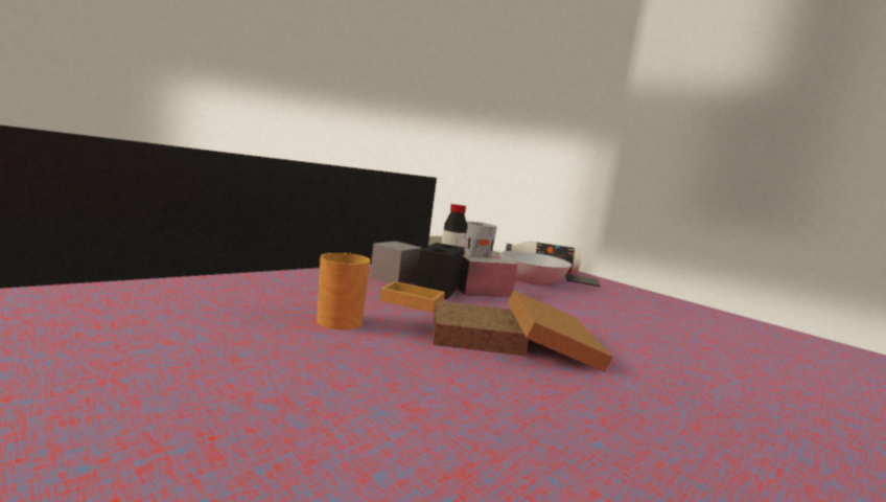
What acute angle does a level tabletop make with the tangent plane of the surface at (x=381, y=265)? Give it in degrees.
90

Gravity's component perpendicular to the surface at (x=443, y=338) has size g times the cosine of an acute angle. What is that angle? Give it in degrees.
90

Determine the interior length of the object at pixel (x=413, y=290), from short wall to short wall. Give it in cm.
6.9

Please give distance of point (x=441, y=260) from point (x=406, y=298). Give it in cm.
8.3

